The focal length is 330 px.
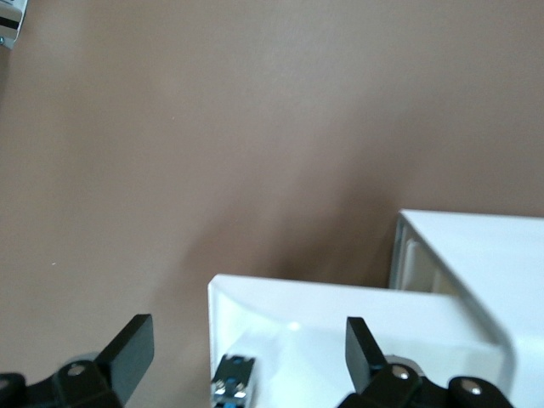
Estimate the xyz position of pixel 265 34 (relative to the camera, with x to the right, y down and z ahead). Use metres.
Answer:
(-0.011, -0.213, 0.407)

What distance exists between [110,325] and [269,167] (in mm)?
393

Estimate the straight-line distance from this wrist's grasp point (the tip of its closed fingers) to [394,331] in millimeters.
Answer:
101

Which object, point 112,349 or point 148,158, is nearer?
point 112,349

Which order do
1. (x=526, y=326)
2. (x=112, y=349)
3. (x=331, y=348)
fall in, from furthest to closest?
1. (x=331, y=348)
2. (x=526, y=326)
3. (x=112, y=349)

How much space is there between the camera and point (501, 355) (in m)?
0.196

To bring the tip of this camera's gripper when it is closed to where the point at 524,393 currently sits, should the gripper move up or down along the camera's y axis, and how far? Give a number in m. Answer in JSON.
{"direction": "down", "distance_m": 0.051}

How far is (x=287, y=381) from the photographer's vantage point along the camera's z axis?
0.929ft

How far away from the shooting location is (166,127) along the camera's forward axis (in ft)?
1.494

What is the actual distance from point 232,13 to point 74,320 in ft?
1.832

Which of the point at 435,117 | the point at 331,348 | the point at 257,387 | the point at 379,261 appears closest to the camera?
the point at 331,348

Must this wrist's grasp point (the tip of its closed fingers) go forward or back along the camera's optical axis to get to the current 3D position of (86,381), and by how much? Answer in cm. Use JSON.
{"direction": "back", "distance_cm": 6.3}

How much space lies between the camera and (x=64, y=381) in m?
0.100

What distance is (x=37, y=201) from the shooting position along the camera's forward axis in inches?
20.22

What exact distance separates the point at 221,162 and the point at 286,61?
0.158 m

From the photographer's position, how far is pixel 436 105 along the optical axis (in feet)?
1.332

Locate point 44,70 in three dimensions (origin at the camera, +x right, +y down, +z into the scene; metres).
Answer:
(-0.320, -0.189, 0.454)

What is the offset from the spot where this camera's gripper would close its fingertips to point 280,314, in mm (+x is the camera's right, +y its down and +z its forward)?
(15, 15, 62)

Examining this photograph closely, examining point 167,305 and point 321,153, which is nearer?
point 321,153

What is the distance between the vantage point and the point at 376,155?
43.1cm

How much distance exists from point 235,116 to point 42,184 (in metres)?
0.325

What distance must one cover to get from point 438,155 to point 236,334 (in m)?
0.332

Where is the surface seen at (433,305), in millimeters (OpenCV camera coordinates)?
(115, 72, 236)

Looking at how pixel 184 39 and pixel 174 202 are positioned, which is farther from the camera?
pixel 174 202

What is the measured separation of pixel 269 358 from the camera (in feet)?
0.921

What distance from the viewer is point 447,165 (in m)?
0.424

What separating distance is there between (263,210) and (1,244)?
452mm
